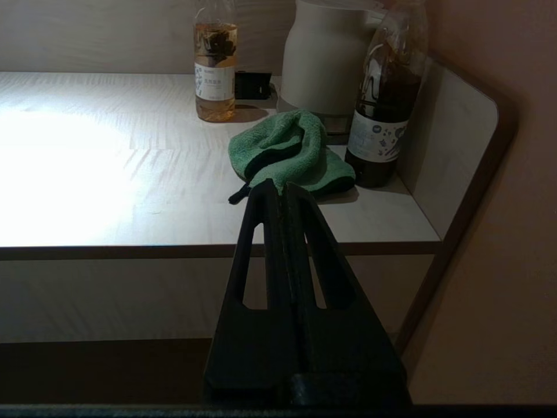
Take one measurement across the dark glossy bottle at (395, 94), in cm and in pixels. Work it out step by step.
Actual size ≈ 6.1 cm
Opposite edges: (361, 85), (416, 100)
Apparent size = sqrt((416 - 361)^2 + (100 - 85)^2) = 57 px
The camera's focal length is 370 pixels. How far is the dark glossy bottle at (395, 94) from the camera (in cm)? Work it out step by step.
Depth = focal length * actual size / apparent size = 370 * 6.1 / 57 = 39.6 cm
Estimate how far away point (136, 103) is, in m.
0.656
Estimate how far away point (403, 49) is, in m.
0.377
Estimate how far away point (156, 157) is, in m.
0.518
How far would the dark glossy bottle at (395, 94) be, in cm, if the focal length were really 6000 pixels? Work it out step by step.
Depth = focal length * actual size / apparent size = 6000 * 6.1 / 57 = 642.1 cm
